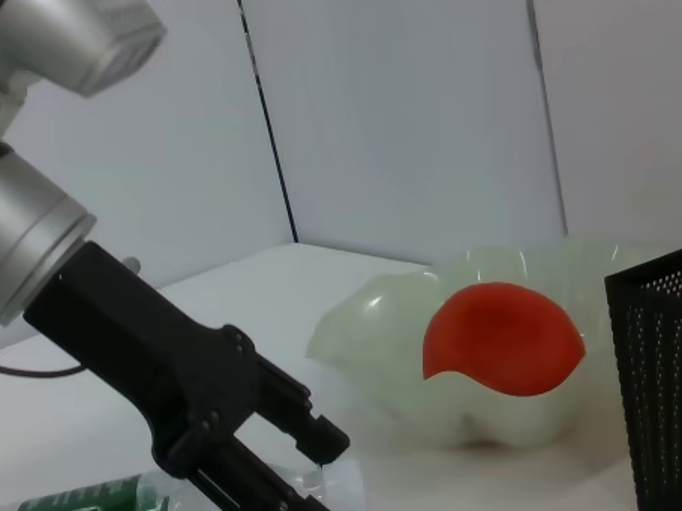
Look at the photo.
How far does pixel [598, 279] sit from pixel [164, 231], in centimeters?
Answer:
48.9 cm
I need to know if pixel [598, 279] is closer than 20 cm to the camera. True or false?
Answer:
false
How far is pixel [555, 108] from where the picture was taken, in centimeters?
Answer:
61.7 cm
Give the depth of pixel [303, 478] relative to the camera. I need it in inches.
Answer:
16.0 in
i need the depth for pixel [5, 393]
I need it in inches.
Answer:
28.0 in
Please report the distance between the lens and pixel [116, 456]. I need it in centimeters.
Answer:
56.1 cm
